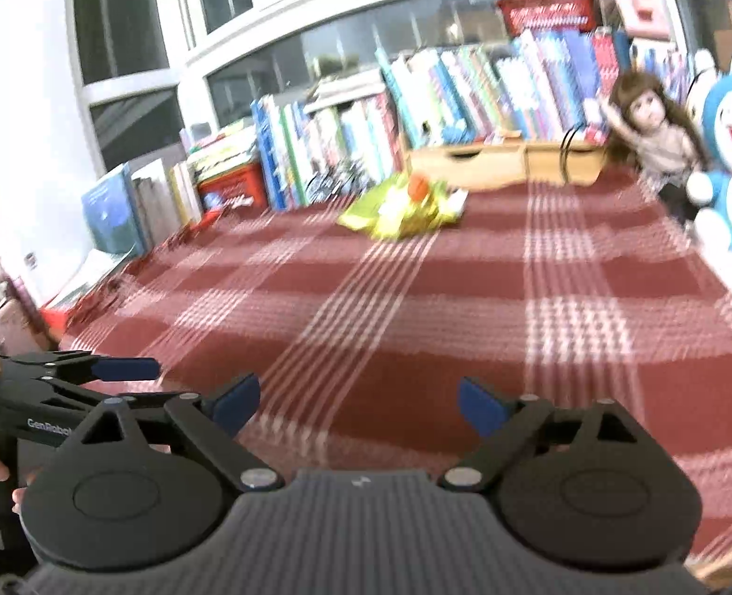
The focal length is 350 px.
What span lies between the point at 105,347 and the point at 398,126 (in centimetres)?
67.3

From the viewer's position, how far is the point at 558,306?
10.45 inches

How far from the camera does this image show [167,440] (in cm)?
7.1

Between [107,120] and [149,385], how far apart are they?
917 mm

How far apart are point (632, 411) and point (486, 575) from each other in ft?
0.638

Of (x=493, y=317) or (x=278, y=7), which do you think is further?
(x=278, y=7)

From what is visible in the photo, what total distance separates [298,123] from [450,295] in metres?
0.630

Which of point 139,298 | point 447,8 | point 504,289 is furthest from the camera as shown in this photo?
point 447,8

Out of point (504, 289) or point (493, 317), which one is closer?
point (493, 317)

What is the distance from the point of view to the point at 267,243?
58.8cm

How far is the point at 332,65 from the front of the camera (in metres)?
0.885

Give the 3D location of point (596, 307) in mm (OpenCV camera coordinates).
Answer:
(194, 9, 249)

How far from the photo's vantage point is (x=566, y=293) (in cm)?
27.8

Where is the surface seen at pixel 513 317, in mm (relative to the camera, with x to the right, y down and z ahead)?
(121, 17, 271)

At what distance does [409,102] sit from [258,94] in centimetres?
63.6

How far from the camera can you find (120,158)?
0.793 m

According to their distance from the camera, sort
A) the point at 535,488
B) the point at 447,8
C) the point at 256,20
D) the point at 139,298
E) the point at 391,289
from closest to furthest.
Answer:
1. the point at 535,488
2. the point at 391,289
3. the point at 139,298
4. the point at 447,8
5. the point at 256,20

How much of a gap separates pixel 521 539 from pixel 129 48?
4.471 ft

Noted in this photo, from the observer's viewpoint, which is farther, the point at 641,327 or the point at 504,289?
the point at 504,289

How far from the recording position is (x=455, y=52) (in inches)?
22.88

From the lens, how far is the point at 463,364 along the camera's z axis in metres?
0.240

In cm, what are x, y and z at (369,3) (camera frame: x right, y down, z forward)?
(1.2, -75.1, 66.1)

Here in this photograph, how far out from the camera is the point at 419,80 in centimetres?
63.6
